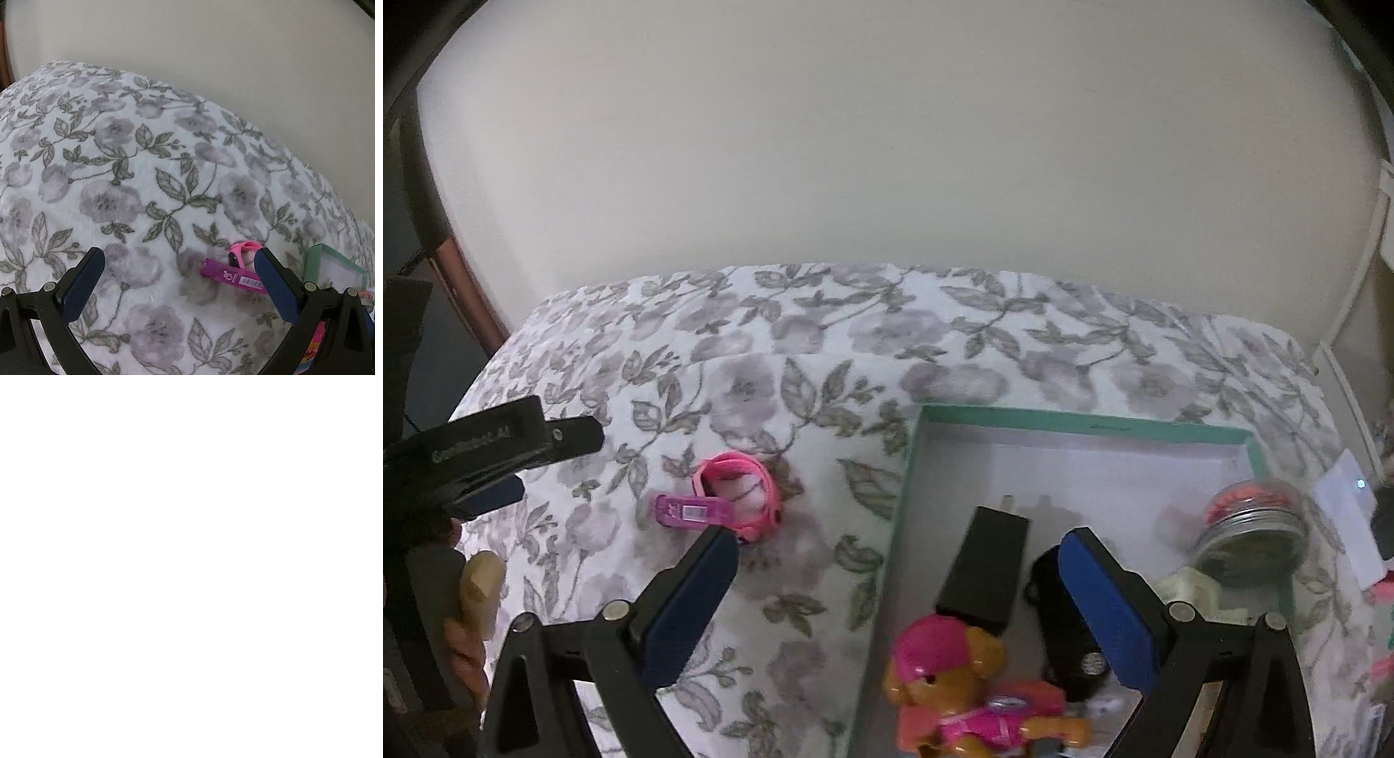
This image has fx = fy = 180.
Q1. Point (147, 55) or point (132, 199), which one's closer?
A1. Point (132, 199).

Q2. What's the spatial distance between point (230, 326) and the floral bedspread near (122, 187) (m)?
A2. Around 0.206 m.

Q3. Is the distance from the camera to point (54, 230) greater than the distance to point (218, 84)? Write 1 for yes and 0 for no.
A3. 0

